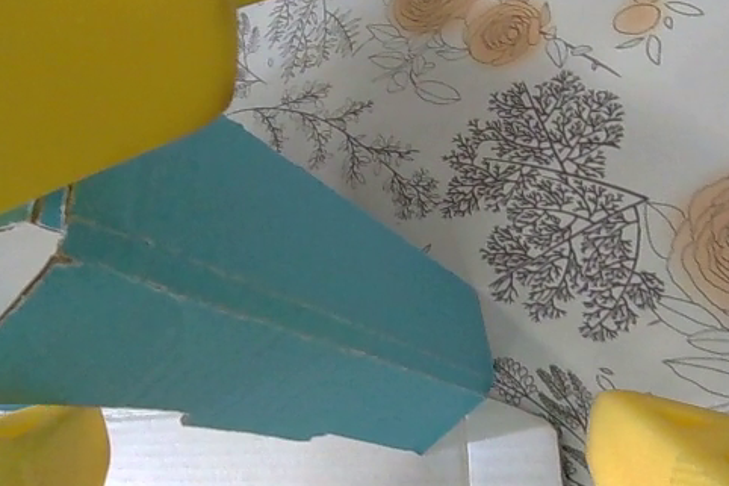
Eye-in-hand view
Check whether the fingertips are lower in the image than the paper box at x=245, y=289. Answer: Yes.
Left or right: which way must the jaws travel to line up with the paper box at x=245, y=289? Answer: Left.
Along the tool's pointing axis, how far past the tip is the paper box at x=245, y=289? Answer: 0.9 centimetres.
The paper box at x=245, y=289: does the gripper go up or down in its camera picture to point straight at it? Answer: Up.
